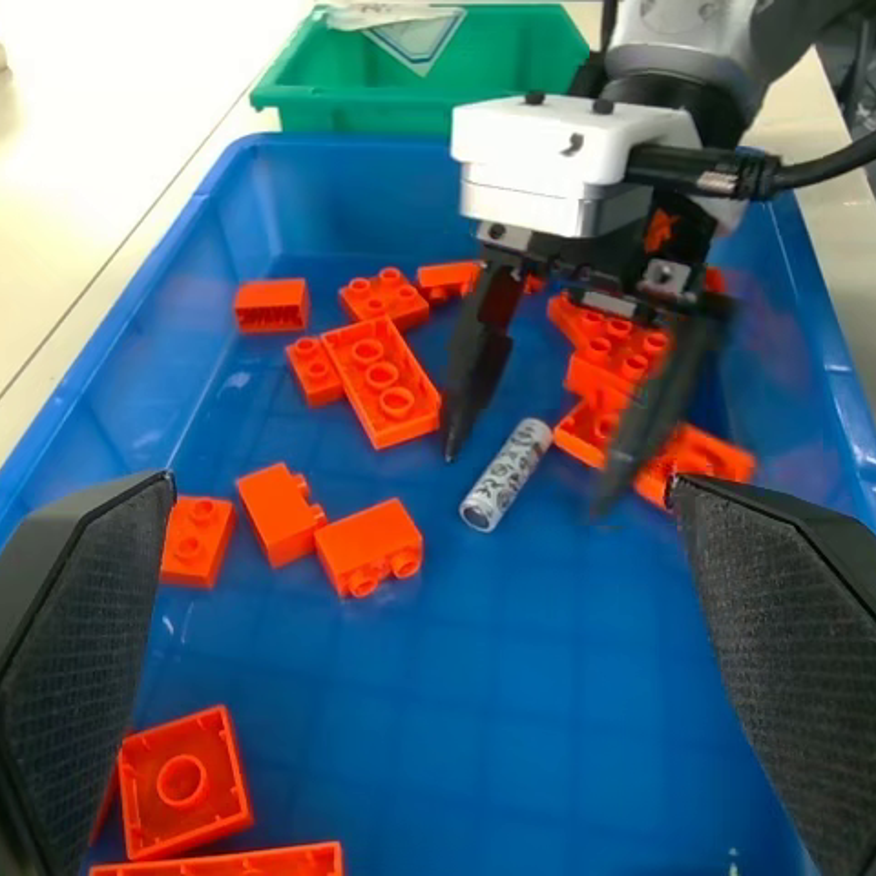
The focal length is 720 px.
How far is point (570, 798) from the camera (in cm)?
18.1
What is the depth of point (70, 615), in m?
0.07
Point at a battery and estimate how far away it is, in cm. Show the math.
Location: (506, 473)
Edges: (469, 527), (545, 421)
Apparent size = √((545 − 469)² + (527 − 421)²) = 130 px
Actual size ≈ 4.6 cm
Depth = focal length × actual size / apparent size = 720 × 4.6 / 130 = 25.5 cm
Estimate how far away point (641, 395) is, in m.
0.22
